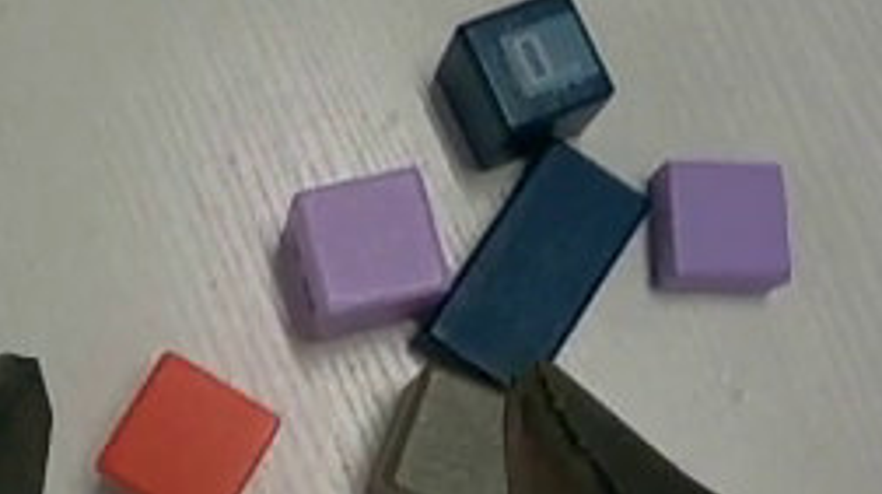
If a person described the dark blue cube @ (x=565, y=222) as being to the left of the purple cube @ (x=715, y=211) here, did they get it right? yes
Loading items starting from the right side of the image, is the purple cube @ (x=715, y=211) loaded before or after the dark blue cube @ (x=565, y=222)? before
